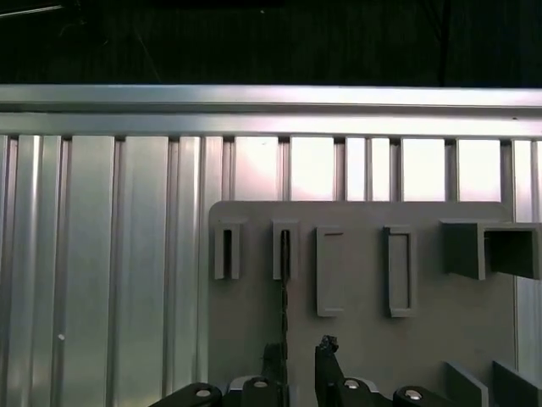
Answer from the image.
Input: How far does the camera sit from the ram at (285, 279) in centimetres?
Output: 21.2 cm
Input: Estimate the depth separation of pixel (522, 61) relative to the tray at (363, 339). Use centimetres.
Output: 79.0 cm
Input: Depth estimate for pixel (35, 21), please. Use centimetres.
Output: 102.0 cm
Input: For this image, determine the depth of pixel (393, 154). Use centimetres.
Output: 24.1 cm
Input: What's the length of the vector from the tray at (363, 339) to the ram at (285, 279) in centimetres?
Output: 7.2 cm
